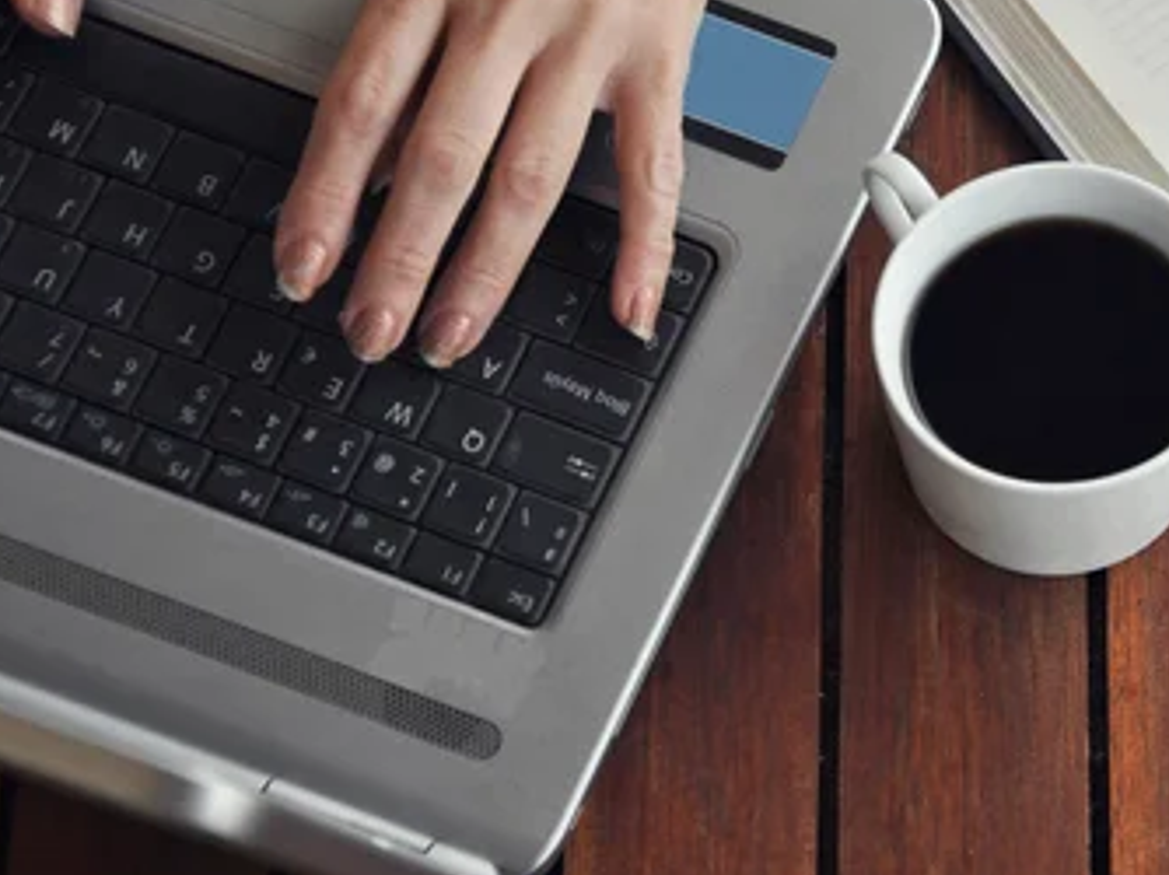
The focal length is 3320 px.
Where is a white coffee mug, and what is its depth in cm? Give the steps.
Location: (1027, 502)
Edges: (999, 173), (1090, 568)
Size in pixels = √((1090 − 999)² + (568 − 173)²) = 405 px
True size ≈ 10.2 cm
Depth = focal length × true size ÷ size in pixels = 3320 × 10.2 ÷ 405 = 83.6 cm
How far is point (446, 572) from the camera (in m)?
0.84
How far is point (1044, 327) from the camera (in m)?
0.84
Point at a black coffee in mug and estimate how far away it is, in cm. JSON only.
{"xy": [1058, 351], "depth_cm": 83.9}
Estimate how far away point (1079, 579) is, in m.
0.89
